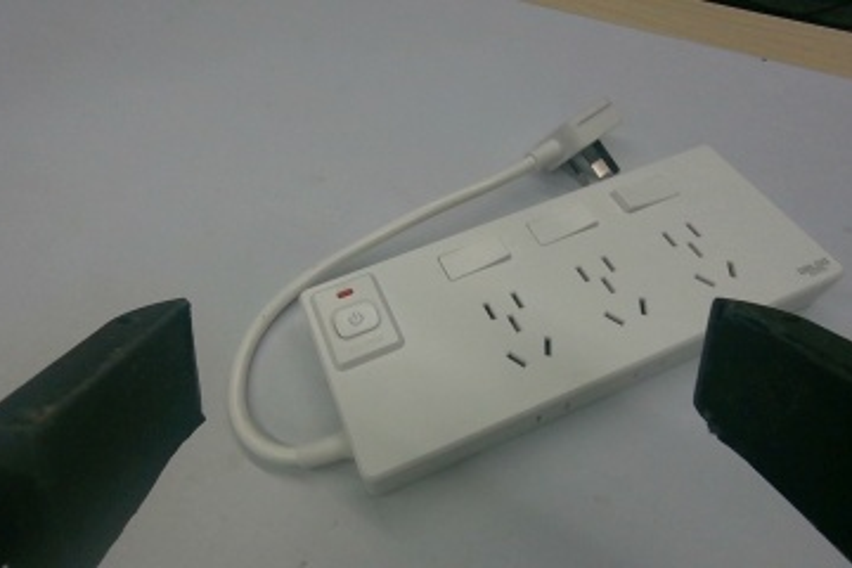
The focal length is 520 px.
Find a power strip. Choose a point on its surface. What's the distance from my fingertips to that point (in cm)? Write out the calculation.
Where the fingertips would meet: at (437, 323), depth ≈ 11.2 cm
Power strip: at (571, 294), depth ≈ 21.1 cm
Ahead = object depth − fingertip depth = 21.1 − 11.2 = 9.9 cm
Right of the fingertips ≈ 6.3 cm
Down from the fingertips ≈ -0.4 cm
Total distance = √(ahead² + right² + down²) = √(9.9² + 6.3² + (-0.4)²) = 11.7 cm
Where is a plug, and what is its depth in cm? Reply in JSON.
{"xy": [583, 147], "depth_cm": 25.0}
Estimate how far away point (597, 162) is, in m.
0.260
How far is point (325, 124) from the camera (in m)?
0.315
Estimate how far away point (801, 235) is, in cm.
21.9
